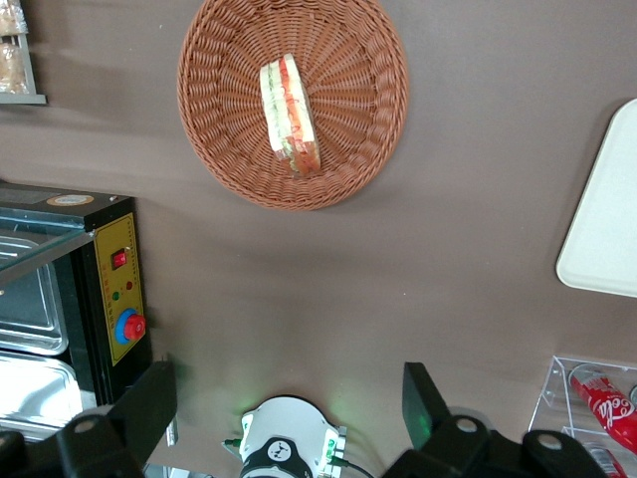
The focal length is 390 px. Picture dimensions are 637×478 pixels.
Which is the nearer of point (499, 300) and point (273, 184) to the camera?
point (273, 184)

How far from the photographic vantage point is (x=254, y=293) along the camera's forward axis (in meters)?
0.66

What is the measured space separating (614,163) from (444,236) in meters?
0.24

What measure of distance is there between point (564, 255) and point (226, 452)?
73.4 centimetres

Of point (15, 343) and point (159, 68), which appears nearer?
point (159, 68)

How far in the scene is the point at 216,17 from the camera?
478 mm

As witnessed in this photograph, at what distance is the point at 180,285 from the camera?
66.9 cm

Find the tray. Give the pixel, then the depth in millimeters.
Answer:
(607, 209), 530 millimeters

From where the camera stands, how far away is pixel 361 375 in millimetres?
686

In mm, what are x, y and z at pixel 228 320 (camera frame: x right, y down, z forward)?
(-164, 134, 681)

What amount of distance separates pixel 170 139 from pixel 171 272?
0.22 metres

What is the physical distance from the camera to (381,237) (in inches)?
23.19

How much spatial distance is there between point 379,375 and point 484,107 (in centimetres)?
46.2

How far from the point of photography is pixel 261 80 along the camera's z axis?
0.49 metres

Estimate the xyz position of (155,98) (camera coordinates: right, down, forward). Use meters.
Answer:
(-0.241, -0.213, 0.558)

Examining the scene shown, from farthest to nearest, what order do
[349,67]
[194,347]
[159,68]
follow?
[194,347]
[159,68]
[349,67]

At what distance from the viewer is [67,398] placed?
66.0 cm

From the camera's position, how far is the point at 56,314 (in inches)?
23.50
